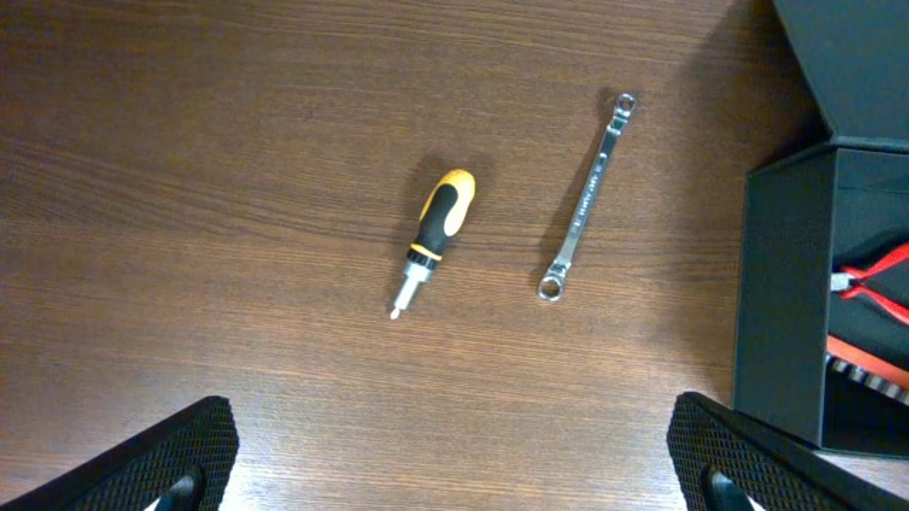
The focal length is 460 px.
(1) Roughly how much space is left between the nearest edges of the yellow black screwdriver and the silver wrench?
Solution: Roughly 0.07 m
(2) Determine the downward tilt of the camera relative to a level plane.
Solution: Roughly 86°
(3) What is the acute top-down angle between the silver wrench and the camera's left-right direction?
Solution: Roughly 68°
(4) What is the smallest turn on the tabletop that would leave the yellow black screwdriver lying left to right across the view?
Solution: Roughly 63°
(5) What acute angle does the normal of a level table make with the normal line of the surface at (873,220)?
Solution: Roughly 1°
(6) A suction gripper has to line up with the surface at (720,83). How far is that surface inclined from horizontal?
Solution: Roughly 0°
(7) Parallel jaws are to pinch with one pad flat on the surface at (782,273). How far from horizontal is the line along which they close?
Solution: Roughly 3°
